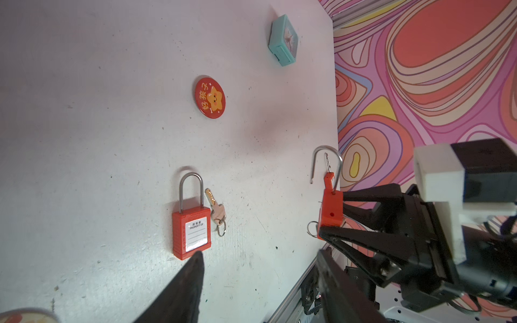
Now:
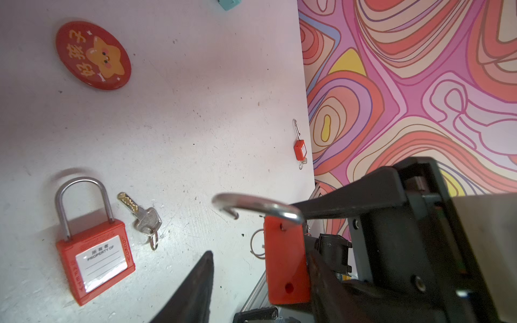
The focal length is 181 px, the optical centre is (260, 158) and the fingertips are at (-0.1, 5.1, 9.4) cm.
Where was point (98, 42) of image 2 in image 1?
[213, 89]
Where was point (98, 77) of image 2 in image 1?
[210, 110]
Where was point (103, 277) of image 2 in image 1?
[194, 244]
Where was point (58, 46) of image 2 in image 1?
[195, 91]
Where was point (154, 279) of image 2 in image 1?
[215, 262]
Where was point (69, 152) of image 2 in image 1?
[188, 155]
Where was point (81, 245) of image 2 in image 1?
[189, 217]
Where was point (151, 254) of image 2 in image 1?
[216, 240]
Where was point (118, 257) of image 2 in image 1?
[203, 233]
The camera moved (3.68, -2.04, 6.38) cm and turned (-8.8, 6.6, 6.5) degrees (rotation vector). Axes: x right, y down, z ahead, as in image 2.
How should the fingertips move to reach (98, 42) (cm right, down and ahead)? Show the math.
Match in image 1: (213, 89)
Lens distortion: small
Without the rotation = (213, 89) rotated by (8.8, -6.6, -6.5) degrees = (175, 59)
Disparity in x = 175 − 98 = 77 px
Pixels from centre = 175 − 260 = -85 px
Depth = (focal length × move right − pixels from centre × move ahead) ÷ disparity = (181 × 3.68 − (-85) × 6.38) ÷ 77 = (666.08 − (-542.3)) ÷ 77 = 1208.38 ÷ 77 = 15.7 cm
Right of the camera ≈ -14.1 cm
Down from the camera ≈ -9.4 cm
From the fingertips = (right, down, depth) − fingertips = (-14.1, -9.4, 15.7) − (-0.1, 5.1, 9.4) = (-14.0, -14.5, 6.3) cm
Would the fingertips close on that exact spot? no
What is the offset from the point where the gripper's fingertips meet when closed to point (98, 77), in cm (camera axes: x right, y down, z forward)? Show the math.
Match in image 1: (210, 110)
Lens distortion: small
Without the rotation = (210, 110) rotated by (8.8, -6.6, -6.5) degrees = (176, 84)
Disparity in x = 176 − 98 = 78 px
Pixels from centre = 176 − 260 = -84 px
Depth = (focal length × move right − pixels from centre × move ahead) ÷ disparity = (181 × 3.68 − (-84) × 6.38) ÷ 78 = (666.08 − (-535.92)) ÷ 78 = 1202 ÷ 78 = 15.4 cm
Right of the camera ≈ -13.8 cm
Down from the camera ≈ -6.5 cm
From the fingertips = (right, down, depth) − fingertips = (-13.8, -6.5, 15.4) − (-0.1, 5.1, 9.4) = (-13.7, -11.6, 6.0) cm
Would the fingertips close on that exact spot? no
